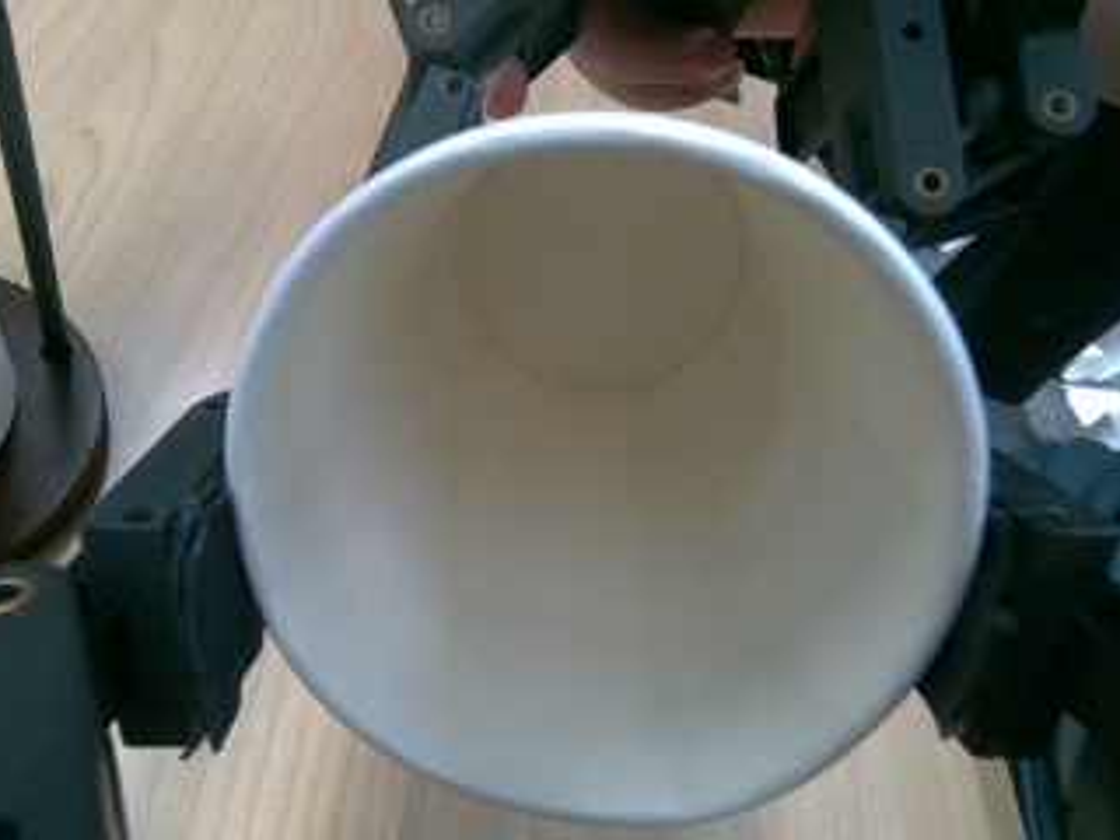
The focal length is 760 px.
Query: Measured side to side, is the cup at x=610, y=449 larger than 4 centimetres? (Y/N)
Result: Y
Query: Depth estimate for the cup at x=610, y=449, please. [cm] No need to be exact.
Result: 13 centimetres
